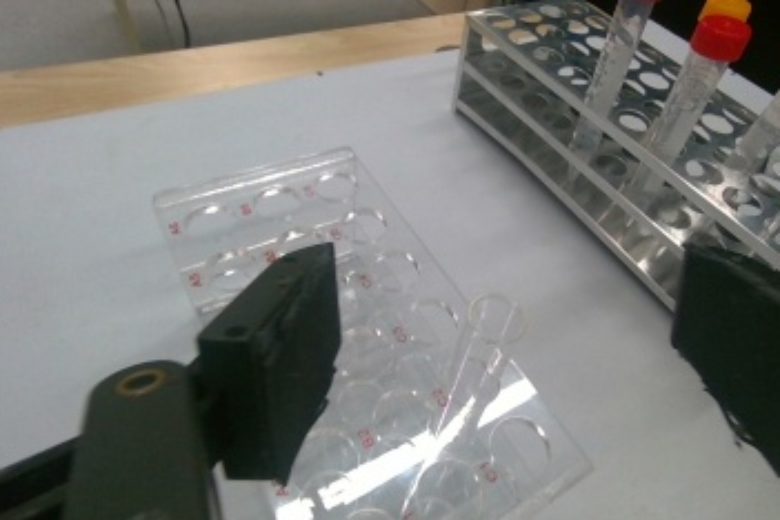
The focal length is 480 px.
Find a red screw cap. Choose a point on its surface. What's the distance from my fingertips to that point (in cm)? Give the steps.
Where the fingertips would meet: at (500, 275), depth: about 11.2 cm
Red screw cap: at (721, 34), depth: about 19.3 cm
Ahead = object depth - fingertip depth = 19.3 - 11.2 = 8.1 cm
Right of the fingertips: about 9.6 cm
Down from the fingertips: about -9.6 cm
Straight-line distance = sqrt(ahead^2 + right^2 + down^2) = sqrt(8.1^2 + 9.6^2 + (-9.6)^2) = 15.8 cm
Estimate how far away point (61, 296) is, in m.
0.218
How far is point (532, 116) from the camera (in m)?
0.300
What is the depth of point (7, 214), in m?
0.242
